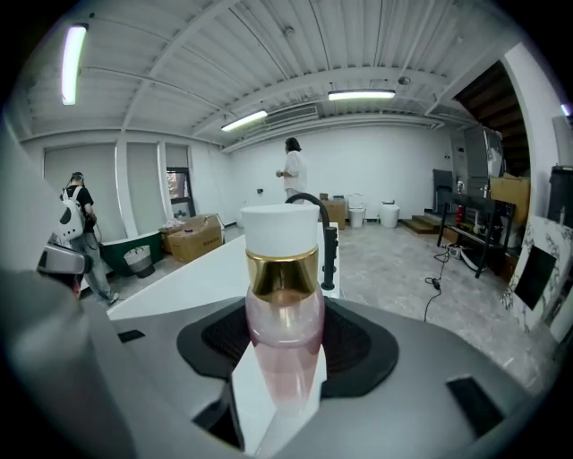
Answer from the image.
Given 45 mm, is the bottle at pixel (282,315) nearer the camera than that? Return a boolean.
false
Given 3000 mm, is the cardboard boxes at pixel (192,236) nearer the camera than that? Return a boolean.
true
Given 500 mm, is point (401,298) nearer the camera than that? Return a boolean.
false
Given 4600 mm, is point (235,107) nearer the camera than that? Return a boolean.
true
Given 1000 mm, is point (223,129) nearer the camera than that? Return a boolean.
false
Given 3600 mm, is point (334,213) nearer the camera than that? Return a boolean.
true
